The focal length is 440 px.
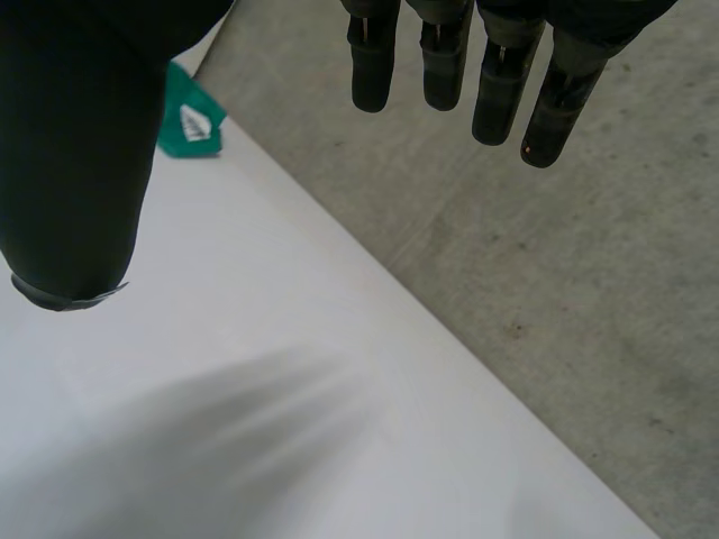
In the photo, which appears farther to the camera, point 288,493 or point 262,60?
point 262,60

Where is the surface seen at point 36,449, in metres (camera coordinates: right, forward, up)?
(-0.136, 0.187, -0.079)

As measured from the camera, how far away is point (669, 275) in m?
0.56

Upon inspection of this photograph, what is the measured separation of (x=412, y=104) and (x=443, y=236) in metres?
0.21

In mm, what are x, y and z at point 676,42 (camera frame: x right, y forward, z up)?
(399, 545, 278)

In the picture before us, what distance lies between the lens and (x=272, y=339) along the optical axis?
356 millimetres

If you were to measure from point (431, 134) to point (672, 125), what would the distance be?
1.025 feet

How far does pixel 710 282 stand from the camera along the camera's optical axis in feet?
1.76

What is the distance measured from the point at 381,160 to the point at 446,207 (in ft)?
0.45

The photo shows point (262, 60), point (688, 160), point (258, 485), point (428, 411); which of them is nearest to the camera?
point (258, 485)

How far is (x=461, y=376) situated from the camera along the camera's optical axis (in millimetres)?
559

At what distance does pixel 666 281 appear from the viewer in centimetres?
55.6

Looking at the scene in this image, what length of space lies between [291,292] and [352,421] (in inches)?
5.97

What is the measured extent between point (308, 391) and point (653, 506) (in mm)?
530

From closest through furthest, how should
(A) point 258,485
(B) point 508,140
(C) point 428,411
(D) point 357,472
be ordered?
1. (A) point 258,485
2. (D) point 357,472
3. (C) point 428,411
4. (B) point 508,140

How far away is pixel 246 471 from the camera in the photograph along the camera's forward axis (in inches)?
9.64

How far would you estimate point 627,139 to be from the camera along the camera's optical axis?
1.874 feet

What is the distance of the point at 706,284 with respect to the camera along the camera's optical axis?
53.8 cm

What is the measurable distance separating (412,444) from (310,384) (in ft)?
0.34

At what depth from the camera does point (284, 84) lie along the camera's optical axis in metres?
0.81

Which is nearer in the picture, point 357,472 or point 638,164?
point 357,472

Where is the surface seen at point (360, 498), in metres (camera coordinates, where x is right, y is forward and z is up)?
(0.003, 0.281, -0.148)

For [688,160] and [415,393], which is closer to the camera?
[415,393]
